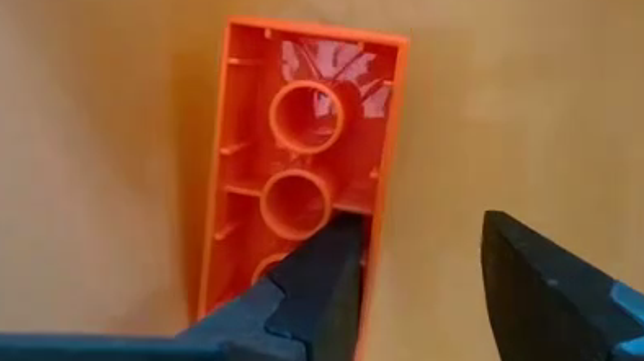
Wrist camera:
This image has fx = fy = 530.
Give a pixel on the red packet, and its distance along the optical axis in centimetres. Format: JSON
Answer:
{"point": null, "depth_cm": null}
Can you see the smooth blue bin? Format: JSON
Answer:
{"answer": false}
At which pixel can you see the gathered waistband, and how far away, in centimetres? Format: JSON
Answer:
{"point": null, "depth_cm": null}
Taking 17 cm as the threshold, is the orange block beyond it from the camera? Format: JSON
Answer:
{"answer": false}
